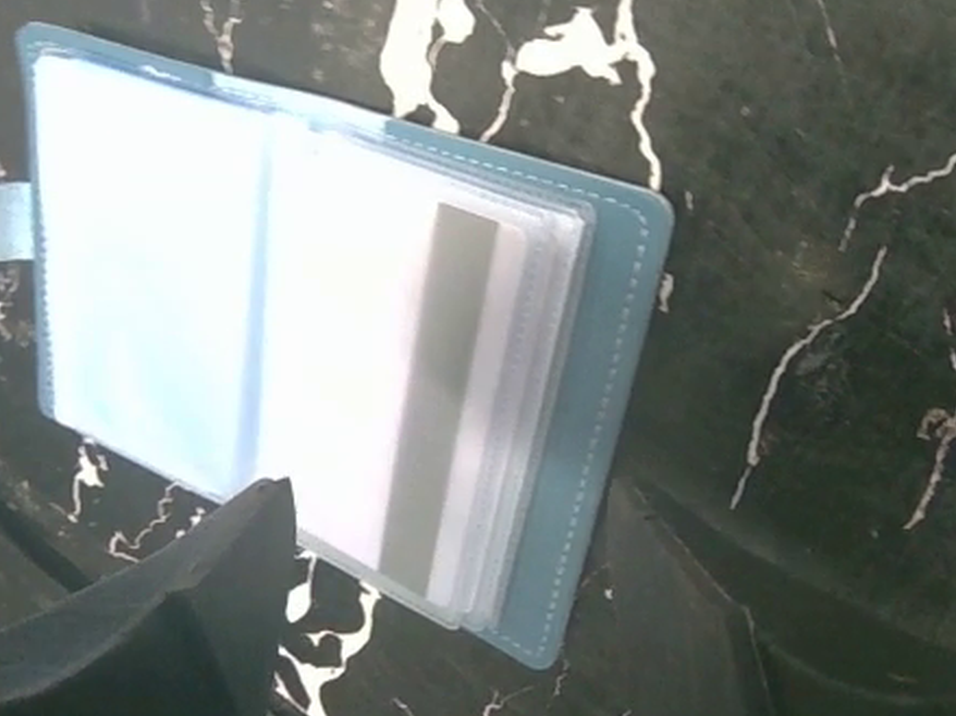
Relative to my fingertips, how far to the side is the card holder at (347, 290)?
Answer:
It's 2.0 cm to the left.
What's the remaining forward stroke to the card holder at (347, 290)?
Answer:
Still 5.4 cm.
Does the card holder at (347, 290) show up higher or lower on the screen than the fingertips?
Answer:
The card holder at (347, 290) is higher in the frame.
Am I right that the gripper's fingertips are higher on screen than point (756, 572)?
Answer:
Yes.
